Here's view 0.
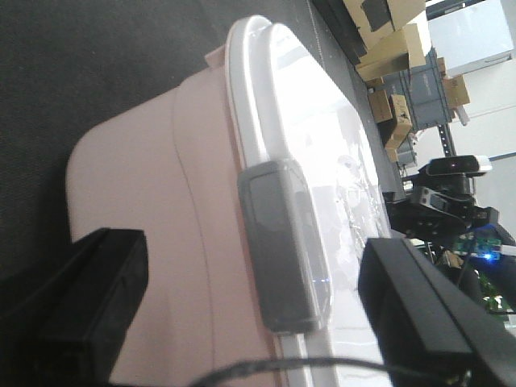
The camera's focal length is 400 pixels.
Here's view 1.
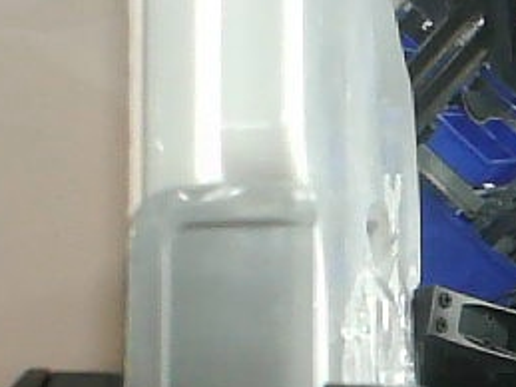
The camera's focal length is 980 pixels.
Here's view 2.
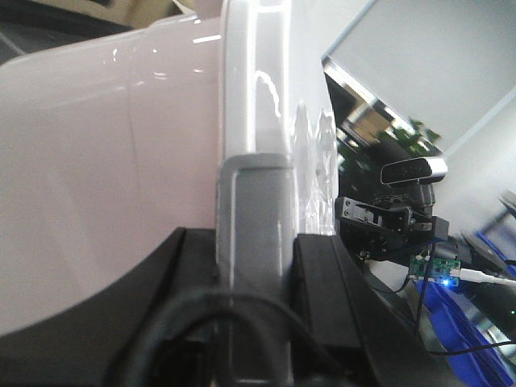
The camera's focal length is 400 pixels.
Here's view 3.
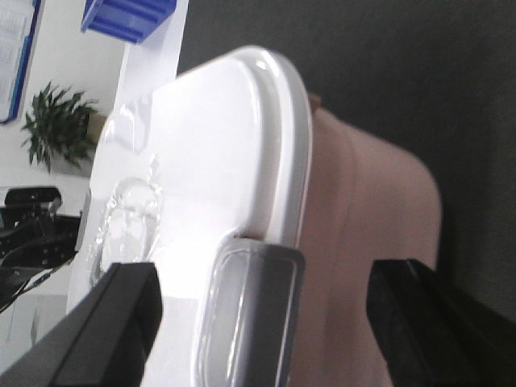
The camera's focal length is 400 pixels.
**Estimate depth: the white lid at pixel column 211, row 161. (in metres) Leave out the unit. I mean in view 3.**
0.152

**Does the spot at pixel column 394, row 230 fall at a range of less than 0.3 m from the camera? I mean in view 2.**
no

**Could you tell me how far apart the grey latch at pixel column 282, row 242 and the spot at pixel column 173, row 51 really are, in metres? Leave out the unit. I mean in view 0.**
0.329

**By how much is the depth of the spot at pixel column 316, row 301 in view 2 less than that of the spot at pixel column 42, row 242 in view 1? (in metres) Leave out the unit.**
0.052

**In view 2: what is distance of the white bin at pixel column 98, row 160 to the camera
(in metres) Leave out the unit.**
0.167

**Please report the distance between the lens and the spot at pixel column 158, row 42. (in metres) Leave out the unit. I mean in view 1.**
0.106

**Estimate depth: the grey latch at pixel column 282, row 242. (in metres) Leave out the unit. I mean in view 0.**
0.151

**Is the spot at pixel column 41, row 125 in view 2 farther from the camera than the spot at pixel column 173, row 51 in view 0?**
no

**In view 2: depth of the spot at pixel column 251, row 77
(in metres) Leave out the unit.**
0.110

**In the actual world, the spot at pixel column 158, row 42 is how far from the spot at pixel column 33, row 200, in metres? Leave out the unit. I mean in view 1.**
0.042

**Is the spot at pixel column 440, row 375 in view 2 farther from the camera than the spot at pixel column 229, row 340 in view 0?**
no

